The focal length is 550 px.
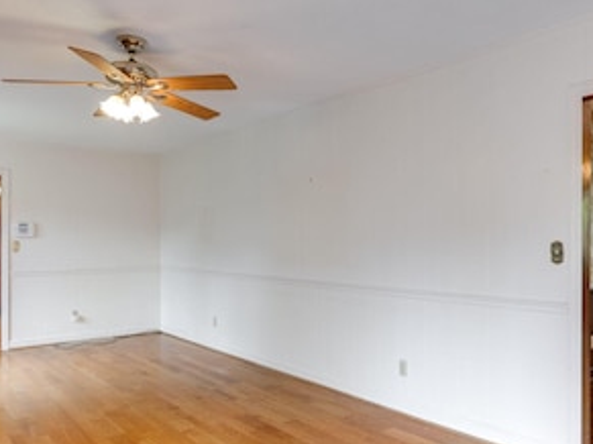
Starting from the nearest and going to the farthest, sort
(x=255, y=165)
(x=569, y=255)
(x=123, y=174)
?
(x=569, y=255) < (x=255, y=165) < (x=123, y=174)

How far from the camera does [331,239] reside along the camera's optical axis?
470cm

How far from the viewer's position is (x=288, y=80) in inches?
163

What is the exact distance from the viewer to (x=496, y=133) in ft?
11.2

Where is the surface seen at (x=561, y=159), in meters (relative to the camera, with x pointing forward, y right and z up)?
(3.07, 1.51, 0.35)

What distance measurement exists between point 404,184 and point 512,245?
987 mm

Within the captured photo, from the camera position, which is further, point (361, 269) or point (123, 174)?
point (123, 174)

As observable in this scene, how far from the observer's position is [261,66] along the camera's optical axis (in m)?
3.81

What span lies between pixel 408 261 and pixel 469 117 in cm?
111

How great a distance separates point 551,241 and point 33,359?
523 cm

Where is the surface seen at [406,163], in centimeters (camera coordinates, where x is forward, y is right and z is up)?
(403, 82, 42)

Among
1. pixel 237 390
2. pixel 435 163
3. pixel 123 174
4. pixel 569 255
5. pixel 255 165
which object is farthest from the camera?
pixel 123 174

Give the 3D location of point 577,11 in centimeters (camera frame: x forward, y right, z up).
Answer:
(283, 147, 109)

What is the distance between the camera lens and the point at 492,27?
3.06 metres

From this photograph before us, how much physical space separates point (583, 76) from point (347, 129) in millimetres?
1967

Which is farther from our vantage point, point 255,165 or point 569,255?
point 255,165

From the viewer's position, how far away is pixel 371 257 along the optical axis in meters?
4.31

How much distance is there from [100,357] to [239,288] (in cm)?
165

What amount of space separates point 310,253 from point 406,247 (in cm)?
114

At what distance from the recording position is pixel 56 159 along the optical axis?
6.86 meters

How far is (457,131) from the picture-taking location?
12.0ft

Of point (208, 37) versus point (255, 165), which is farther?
point (255, 165)

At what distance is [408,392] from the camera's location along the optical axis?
3.98 m
